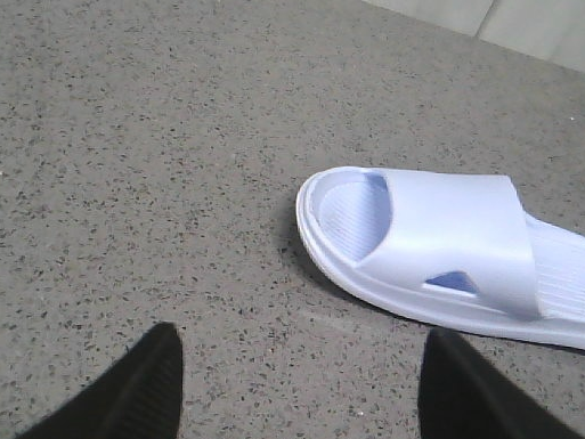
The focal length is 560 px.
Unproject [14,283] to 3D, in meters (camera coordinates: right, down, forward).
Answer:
(-0.125, 0.029, 0.259)

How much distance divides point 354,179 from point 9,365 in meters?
0.202

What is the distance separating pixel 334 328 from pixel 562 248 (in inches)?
6.56

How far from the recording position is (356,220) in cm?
31.6

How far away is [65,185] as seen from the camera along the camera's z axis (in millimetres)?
303

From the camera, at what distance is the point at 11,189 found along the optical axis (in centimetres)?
29.1

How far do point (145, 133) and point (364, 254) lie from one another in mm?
154

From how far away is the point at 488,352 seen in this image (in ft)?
1.044

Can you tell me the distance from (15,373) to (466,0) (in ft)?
1.741

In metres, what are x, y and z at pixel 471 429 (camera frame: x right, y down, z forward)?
(0.027, 0.031, 0.085)

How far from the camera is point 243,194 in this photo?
1.114 feet

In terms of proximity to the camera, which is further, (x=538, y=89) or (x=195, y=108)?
(x=538, y=89)

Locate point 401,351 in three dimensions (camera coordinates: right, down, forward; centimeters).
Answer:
(5.8, 7.0, 30.1)

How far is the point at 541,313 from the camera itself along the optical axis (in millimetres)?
302

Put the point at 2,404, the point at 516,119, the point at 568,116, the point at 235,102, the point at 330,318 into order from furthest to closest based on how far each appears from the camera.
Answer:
the point at 568,116 → the point at 516,119 → the point at 235,102 → the point at 330,318 → the point at 2,404

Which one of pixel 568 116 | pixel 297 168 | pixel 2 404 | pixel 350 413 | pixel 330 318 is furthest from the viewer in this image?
pixel 568 116

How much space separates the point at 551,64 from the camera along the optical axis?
61.9 cm

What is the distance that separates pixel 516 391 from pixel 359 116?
0.360 metres

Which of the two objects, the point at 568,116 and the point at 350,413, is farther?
the point at 568,116

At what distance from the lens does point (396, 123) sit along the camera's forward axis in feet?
1.452

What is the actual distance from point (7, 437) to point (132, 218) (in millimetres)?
119

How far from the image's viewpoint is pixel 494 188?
0.325 m

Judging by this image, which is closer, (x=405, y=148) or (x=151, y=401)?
(x=151, y=401)
